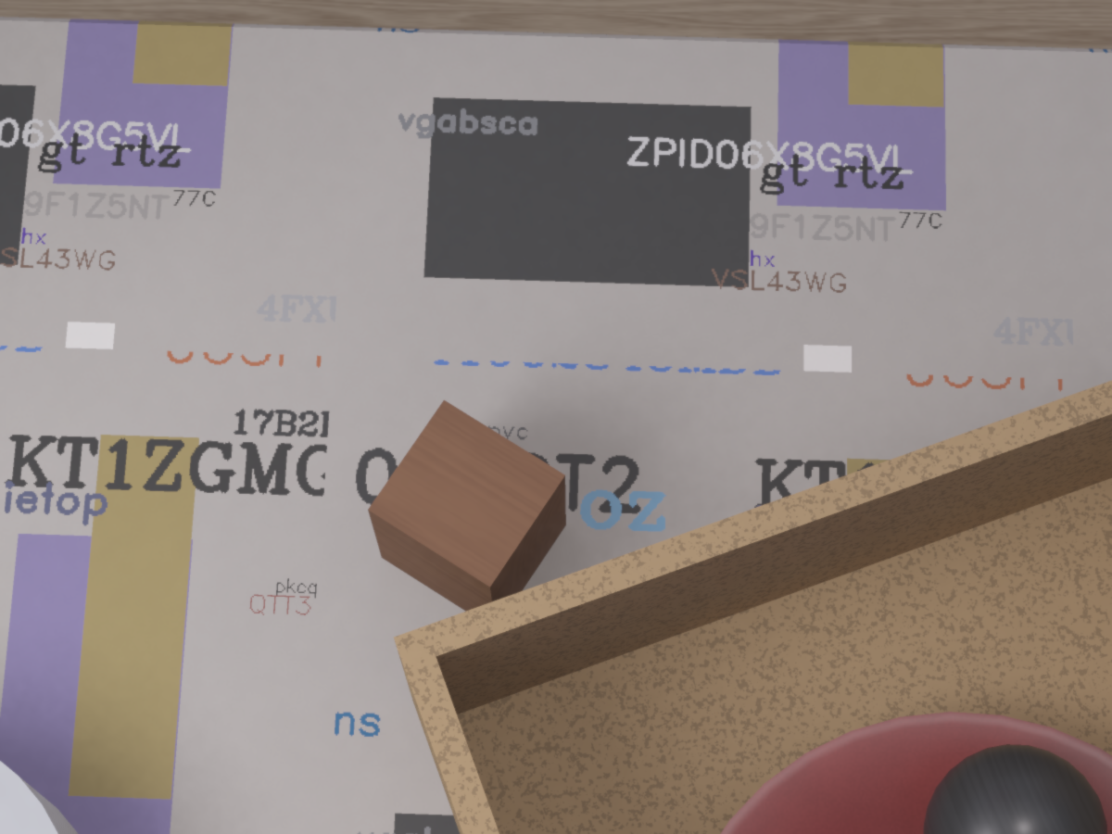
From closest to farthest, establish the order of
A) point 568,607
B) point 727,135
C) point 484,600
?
1. point 568,607
2. point 484,600
3. point 727,135

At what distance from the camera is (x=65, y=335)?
0.698 metres

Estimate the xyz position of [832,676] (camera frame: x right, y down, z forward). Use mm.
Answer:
(69, 65, 666)

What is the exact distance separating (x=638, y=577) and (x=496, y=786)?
87 millimetres

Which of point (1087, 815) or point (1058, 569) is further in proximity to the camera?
point (1058, 569)

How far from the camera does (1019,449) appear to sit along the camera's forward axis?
61.2 centimetres

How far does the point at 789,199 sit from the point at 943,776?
161 millimetres

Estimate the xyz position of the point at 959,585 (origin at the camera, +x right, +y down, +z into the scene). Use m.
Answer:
(0.102, 0.043, 0.673)

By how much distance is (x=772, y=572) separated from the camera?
25.20 inches

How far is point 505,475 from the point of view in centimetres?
63.7

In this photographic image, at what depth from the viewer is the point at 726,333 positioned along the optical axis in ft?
2.286

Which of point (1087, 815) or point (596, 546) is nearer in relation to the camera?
point (1087, 815)

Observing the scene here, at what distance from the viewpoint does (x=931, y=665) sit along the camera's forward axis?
66.7 centimetres

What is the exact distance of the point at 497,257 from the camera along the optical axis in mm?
704

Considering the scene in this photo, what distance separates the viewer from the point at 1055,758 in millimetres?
620

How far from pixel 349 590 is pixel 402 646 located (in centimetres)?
8.3

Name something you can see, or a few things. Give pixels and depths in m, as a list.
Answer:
- block [469, 511]: 0.635 m

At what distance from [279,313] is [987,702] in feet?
0.686
